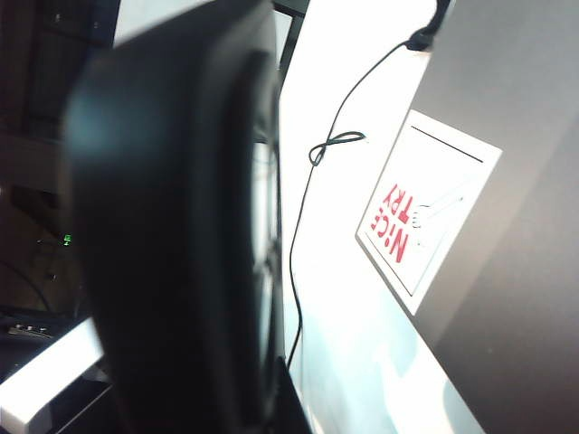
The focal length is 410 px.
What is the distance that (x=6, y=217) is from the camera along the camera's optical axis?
401.2 centimetres

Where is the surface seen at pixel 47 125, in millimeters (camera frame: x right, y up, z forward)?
(-2358, 864, 3943)

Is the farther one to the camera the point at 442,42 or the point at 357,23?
the point at 357,23

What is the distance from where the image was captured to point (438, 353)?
0.188 metres

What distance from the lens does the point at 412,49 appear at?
0.298m

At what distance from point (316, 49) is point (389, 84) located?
30.0 cm

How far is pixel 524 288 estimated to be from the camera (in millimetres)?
152

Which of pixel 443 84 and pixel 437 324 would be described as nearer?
pixel 437 324

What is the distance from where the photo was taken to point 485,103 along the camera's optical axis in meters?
0.196

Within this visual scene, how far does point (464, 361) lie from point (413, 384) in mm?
65

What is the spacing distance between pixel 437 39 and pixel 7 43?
461.5 cm

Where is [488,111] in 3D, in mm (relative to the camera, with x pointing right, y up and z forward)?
(90, 49, 193)

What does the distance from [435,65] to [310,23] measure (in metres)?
0.498

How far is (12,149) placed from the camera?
11.801 ft

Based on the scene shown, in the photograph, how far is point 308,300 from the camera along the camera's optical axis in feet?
1.343

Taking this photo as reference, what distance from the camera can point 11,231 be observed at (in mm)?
4064
